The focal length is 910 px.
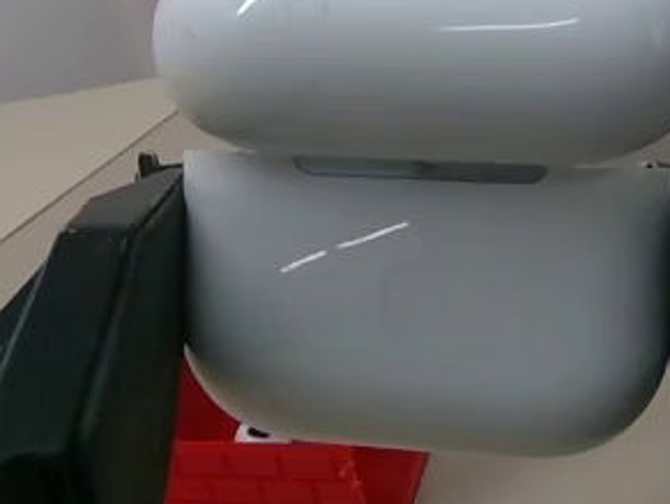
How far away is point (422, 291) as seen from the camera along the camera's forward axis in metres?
0.09

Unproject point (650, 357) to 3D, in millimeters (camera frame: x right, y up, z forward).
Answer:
(30, -10, 87)

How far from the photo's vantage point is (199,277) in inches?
3.62

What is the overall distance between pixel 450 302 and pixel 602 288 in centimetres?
1.4

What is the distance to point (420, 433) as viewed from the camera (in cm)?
9.0

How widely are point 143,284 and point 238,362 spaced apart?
0.02 meters

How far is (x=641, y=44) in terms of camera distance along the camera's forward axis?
7.4 centimetres

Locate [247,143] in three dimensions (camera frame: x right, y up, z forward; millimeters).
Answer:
(-8, 10, 85)

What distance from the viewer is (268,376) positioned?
9.2cm

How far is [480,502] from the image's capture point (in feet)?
0.77

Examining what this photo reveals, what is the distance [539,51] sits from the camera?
0.07 meters

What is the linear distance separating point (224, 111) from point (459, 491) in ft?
0.59

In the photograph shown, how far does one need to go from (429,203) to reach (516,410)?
0.02m

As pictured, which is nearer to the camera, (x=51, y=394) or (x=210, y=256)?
(x=51, y=394)

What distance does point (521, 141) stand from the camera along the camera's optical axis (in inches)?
3.16

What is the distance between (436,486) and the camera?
243 millimetres

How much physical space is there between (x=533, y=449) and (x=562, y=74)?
0.120 ft

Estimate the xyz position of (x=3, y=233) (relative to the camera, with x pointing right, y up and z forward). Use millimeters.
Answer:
(-200, 12, 547)

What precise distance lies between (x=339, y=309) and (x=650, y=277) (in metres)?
0.03
